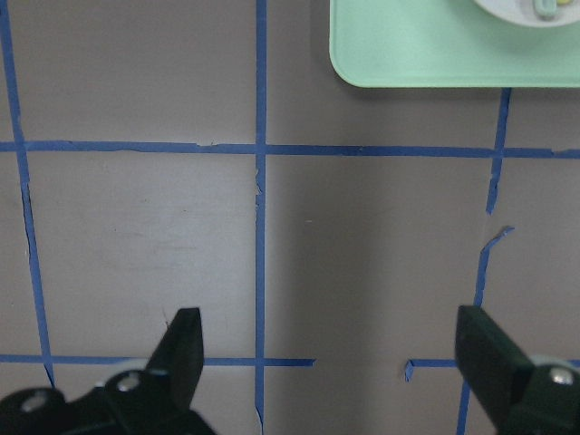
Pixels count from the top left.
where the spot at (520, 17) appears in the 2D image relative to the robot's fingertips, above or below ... above
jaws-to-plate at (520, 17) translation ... right by 18.7 cm, up by 16.9 cm and forward by 27.3 cm
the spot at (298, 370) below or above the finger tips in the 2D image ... below
